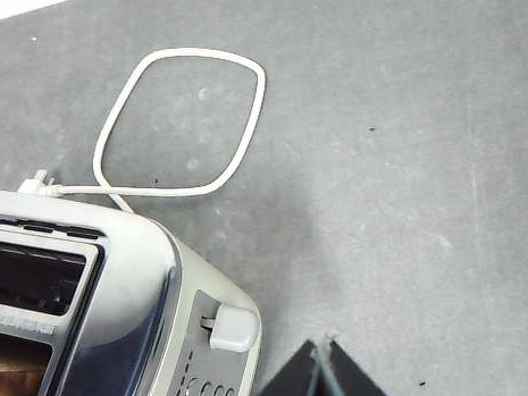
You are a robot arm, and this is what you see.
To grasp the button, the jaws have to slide left.
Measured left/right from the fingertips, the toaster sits 10.8 cm left.
